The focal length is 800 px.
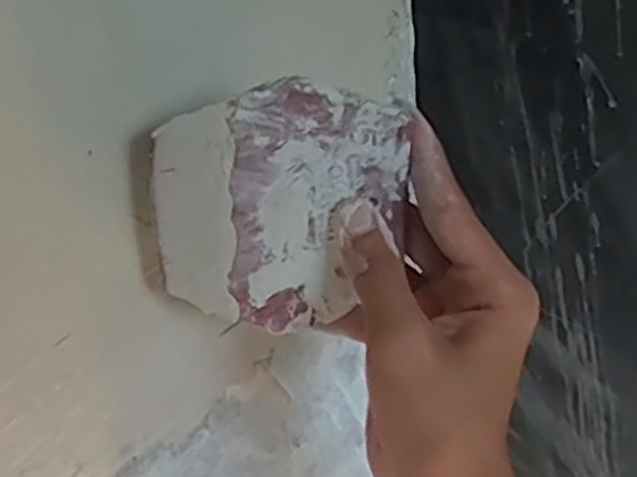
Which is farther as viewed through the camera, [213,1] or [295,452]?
[295,452]

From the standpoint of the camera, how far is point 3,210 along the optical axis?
27.1 cm

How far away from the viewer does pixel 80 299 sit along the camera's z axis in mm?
300

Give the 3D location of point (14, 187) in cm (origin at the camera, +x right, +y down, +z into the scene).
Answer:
(-10.5, -1.7, 27.2)

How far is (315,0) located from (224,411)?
193 mm

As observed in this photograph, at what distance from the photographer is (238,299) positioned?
31.5 centimetres

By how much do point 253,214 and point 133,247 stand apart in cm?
5.2

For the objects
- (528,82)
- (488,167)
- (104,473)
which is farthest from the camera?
(488,167)

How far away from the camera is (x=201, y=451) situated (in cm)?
36.8

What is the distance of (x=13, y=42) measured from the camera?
262 mm

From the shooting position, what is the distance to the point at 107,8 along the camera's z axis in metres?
0.285

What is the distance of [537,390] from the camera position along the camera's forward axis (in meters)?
0.664

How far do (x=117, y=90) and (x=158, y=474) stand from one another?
17.0 centimetres

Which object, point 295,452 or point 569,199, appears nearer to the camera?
point 295,452

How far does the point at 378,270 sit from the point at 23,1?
153 mm

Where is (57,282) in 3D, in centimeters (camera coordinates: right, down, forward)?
(-9.6, 1.6, 29.1)

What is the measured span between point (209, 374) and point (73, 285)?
89mm

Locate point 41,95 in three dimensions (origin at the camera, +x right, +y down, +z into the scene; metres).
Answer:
(-0.096, -0.049, 0.273)

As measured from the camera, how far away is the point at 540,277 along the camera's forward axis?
0.564 m

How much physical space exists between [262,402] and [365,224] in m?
0.135

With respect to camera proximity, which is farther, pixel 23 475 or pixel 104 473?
pixel 104 473

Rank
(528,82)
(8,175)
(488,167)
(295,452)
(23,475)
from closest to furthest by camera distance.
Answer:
(8,175)
(23,475)
(295,452)
(528,82)
(488,167)

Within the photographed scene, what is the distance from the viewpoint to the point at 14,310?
0.282 meters
